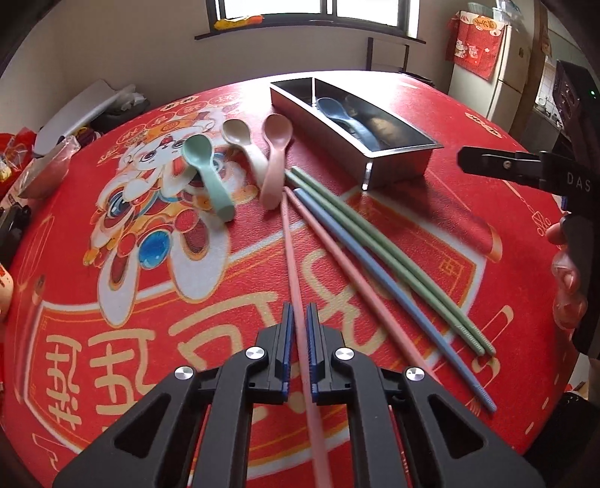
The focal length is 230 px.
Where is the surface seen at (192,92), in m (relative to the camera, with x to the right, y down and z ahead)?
(-0.566, -0.836, 0.926)

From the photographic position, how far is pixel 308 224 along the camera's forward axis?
0.17 metres

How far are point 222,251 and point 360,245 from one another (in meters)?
0.10

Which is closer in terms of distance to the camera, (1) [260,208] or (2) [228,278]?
(2) [228,278]

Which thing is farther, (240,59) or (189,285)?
(240,59)

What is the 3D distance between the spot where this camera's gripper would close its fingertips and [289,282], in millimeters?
21

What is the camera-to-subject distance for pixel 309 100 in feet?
1.12

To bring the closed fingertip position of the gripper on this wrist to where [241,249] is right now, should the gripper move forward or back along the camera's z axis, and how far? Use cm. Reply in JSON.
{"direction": "forward", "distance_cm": 3.0}

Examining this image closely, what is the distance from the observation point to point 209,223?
6.95 inches

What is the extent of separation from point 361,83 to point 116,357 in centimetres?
63.0

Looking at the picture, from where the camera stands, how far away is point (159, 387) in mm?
55

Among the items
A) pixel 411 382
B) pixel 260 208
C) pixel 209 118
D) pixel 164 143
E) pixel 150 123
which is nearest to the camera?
pixel 411 382

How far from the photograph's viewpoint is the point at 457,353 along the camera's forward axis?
107 millimetres

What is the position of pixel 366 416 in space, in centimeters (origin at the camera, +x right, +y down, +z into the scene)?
(1.8, 4.5, 4.8)

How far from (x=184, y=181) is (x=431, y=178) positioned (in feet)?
0.85

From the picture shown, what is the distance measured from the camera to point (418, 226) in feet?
0.55

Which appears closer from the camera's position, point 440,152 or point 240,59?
point 440,152

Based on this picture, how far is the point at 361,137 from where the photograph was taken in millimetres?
227

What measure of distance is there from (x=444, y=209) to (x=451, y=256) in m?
0.05

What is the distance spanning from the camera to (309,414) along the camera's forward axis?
3.80 inches

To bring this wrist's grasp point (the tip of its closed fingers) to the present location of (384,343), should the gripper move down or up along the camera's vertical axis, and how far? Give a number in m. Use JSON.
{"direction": "down", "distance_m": 0.018}

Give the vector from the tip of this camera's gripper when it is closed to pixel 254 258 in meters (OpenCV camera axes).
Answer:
(-0.029, -0.029, 0.025)

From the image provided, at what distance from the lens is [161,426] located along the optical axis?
1.58 inches

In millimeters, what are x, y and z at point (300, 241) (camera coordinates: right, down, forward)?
(2, -6, 162)

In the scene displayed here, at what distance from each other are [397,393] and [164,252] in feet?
0.58

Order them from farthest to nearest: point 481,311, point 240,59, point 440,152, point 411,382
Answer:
point 240,59, point 440,152, point 481,311, point 411,382

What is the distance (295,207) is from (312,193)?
0.02m
